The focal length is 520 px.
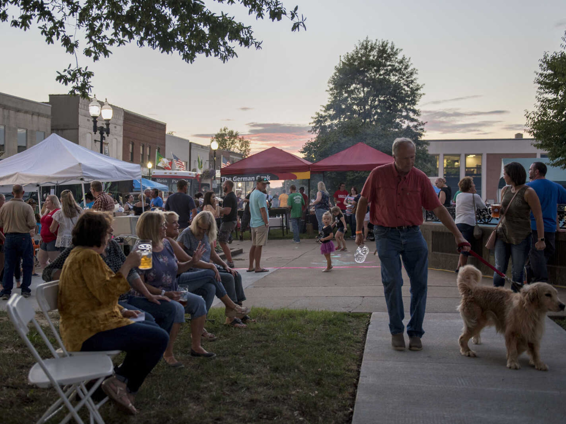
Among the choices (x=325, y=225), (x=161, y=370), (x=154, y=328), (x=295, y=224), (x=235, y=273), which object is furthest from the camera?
(x=295, y=224)

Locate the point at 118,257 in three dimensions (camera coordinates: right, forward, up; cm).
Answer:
(-139, 440, -38)

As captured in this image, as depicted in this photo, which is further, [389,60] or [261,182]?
[389,60]

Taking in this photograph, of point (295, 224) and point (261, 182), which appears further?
point (295, 224)

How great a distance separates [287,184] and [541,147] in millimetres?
45554

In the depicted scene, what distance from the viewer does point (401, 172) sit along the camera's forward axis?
5.03m

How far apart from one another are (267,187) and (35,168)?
1431 inches

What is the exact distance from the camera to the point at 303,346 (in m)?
5.13

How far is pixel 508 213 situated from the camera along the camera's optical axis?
6.30 meters

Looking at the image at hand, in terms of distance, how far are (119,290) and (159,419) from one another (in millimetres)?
933

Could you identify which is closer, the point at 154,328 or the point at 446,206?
the point at 154,328

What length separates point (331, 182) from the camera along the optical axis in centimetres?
3874

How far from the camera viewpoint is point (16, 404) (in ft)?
12.9

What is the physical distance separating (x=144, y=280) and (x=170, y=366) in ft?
2.66

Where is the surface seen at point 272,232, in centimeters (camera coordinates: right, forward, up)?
(-42, 2047, -79)

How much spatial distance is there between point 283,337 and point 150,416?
2060 millimetres

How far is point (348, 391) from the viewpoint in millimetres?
4007

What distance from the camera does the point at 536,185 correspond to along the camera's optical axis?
680 cm

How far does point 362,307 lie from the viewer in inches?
274

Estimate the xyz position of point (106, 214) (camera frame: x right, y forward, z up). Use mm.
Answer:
(-1313, 3869, -17)

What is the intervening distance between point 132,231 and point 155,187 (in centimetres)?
1322

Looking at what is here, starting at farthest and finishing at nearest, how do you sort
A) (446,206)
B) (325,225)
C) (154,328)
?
(446,206)
(325,225)
(154,328)

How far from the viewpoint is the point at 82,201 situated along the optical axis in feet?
50.8
